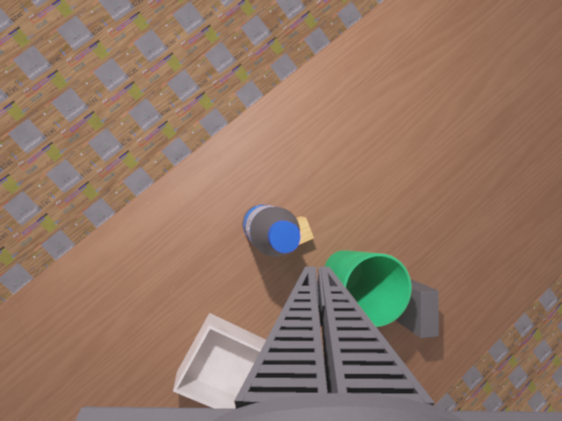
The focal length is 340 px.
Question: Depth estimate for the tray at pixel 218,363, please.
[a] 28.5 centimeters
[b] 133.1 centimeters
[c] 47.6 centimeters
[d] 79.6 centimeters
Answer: c

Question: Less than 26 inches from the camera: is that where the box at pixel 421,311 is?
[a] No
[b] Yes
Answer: b

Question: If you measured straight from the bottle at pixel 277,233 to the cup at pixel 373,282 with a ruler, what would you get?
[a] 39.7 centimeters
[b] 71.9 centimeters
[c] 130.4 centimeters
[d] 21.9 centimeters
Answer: d

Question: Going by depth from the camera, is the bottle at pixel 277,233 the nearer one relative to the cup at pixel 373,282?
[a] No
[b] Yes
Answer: b

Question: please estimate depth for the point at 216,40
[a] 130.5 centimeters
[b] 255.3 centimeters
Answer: a

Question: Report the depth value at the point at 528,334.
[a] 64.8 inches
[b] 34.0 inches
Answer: a

